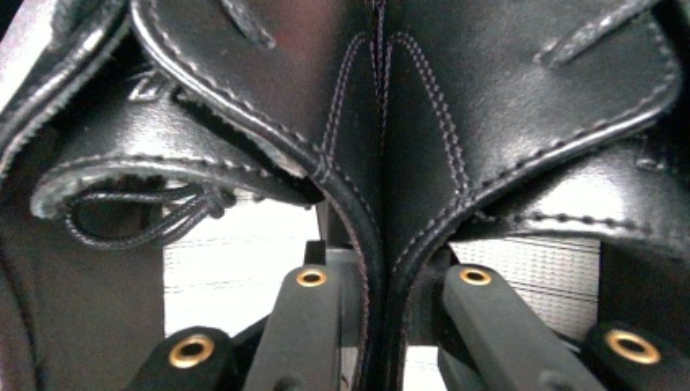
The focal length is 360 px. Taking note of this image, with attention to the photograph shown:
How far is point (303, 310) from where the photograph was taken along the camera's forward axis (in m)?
0.06

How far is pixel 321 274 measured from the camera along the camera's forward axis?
7.5cm
